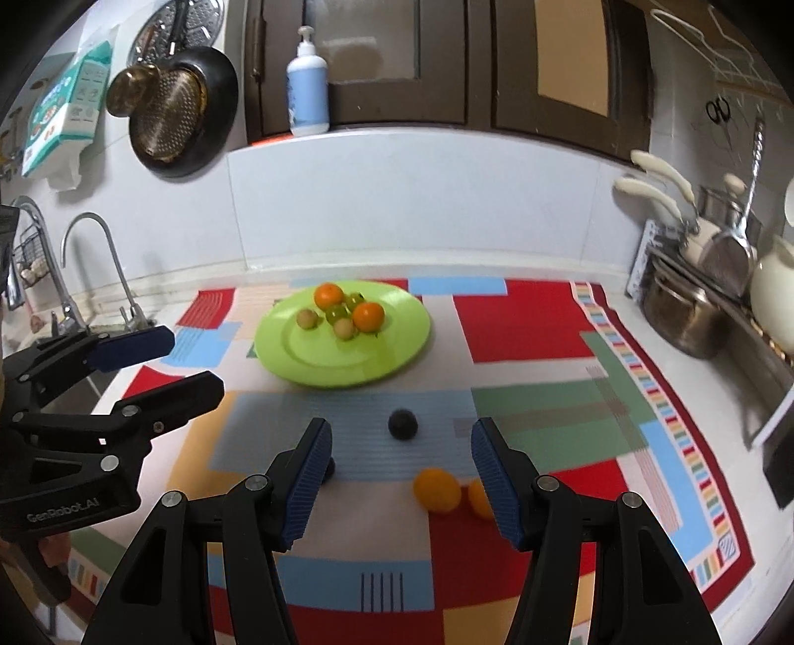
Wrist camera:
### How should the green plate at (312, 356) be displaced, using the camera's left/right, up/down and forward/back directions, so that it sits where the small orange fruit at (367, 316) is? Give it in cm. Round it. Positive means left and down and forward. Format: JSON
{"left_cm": -6, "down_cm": -5, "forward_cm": 1}

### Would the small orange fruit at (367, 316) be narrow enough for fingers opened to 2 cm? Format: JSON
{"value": false}

